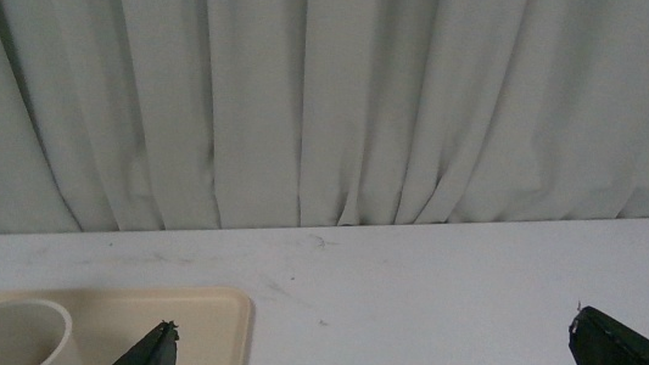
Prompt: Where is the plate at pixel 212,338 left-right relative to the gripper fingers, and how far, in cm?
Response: Left 10.5 centimeters

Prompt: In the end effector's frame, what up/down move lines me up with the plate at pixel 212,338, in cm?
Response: Down 25.5 centimeters

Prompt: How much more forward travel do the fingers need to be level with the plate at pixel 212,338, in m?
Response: 0.257 meters

